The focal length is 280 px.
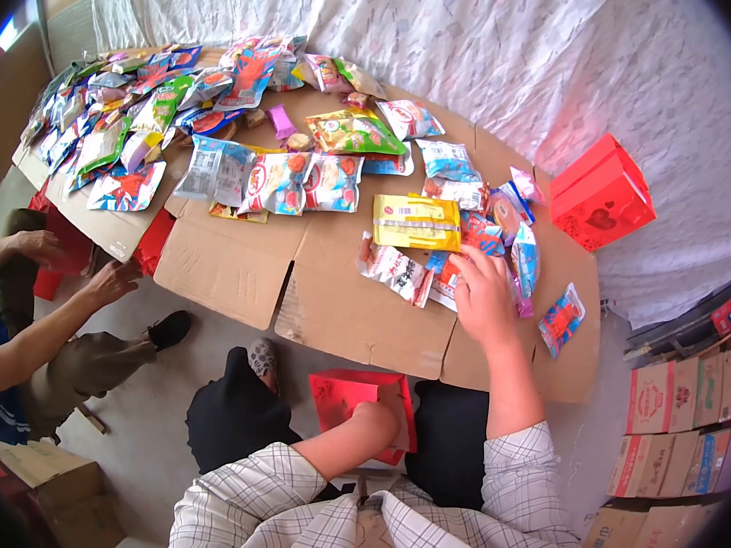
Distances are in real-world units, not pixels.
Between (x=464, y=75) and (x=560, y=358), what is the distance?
68.3cm

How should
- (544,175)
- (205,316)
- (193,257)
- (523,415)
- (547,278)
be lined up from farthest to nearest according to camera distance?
1. (205,316)
2. (544,175)
3. (547,278)
4. (193,257)
5. (523,415)

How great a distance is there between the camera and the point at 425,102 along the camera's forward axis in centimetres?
61.0

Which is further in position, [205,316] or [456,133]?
[205,316]

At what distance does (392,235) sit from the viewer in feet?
1.490

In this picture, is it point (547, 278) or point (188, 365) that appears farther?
point (188, 365)

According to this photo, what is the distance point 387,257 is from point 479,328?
0.174 metres

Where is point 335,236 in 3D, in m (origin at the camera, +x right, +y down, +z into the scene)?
(-0.048, -0.059, 0.442)

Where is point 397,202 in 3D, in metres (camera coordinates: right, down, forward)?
(0.055, -0.123, 0.477)

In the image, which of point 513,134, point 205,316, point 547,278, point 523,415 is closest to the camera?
point 523,415

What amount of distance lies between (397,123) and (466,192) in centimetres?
20.8

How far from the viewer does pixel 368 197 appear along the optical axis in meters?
0.483

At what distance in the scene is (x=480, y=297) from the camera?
0.353m

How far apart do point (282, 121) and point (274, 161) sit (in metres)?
0.131

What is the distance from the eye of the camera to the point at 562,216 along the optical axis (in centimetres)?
59.0

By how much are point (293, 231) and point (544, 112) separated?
2.180 feet

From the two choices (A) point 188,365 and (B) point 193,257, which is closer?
(B) point 193,257

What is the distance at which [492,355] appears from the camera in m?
0.339

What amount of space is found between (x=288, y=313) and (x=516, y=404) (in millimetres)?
356

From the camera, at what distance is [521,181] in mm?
573

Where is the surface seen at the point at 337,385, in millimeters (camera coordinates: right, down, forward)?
(-58, 237, 562)

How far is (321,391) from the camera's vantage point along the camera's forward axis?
61.9cm

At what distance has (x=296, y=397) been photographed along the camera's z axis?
81.2cm
